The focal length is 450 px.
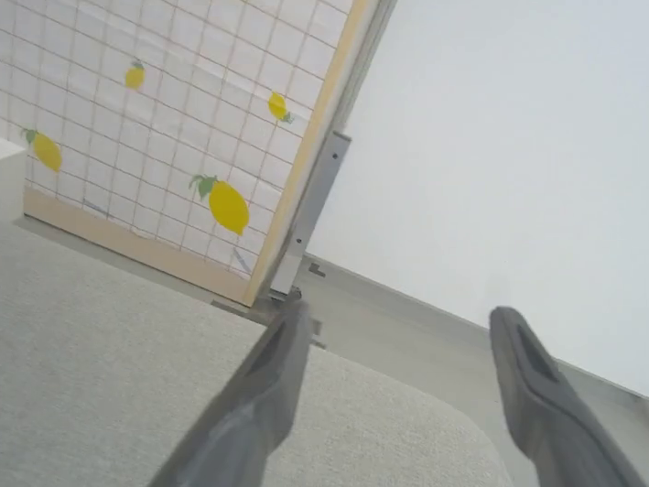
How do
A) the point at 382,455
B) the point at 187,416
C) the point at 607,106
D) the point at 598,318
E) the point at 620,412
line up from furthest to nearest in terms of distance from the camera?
1. the point at 620,412
2. the point at 598,318
3. the point at 607,106
4. the point at 382,455
5. the point at 187,416

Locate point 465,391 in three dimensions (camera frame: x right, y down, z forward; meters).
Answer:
(0.329, 0.345, 1.004)

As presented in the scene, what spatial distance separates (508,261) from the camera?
3.389 ft

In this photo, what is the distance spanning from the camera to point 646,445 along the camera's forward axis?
42.82 inches

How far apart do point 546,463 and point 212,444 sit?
0.178ft

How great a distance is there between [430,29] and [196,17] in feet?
1.36

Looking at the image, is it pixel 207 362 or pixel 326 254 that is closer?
pixel 207 362

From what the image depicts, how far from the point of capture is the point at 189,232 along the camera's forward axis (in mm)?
924

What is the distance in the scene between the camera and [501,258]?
3.384 ft

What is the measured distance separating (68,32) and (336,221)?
589mm

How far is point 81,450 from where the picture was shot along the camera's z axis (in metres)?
0.26

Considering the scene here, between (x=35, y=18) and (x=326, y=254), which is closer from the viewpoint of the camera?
(x=35, y=18)

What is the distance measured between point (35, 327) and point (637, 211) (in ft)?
3.55

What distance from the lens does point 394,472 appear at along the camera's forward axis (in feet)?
1.06

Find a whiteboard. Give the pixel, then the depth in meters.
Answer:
(575, 177), 0.924 meters

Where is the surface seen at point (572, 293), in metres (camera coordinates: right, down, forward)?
(0.610, 0.122, 1.040)

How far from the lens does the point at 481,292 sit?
3.545 feet

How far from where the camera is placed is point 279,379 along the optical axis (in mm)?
86
